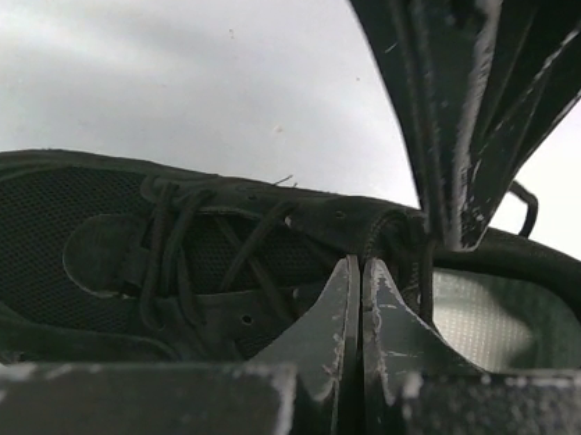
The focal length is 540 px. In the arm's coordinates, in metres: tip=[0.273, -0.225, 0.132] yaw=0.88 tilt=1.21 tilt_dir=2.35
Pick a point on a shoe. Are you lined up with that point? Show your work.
Shoe: at (61, 256)
Spot straight below the gripper: (295, 323)
Gap right in the picture ≈ -0.089 m
Gap up in the picture ≈ 0.012 m
Picture right, in the arm's axes = (cos(yaw), sin(yaw)) = (cos(0.88), sin(0.88)) = (0.637, 0.771)
Picture up, in the arm's axes = (-sin(yaw), cos(yaw)) = (-0.771, 0.637)
Move = gap right * picture right + gap up * picture up = -0.089 * (0.637, 0.771) + 0.012 * (-0.771, 0.637) = (-0.066, -0.061) m
Goal = tip + move = (0.273, -0.225) + (-0.066, -0.061) = (0.207, -0.286) m
Distance to move = sqrt((-0.066)^2 + (-0.061)^2) = 0.090 m
Lined up (within 0.02 m)? 0.090 >= 0.02, so no
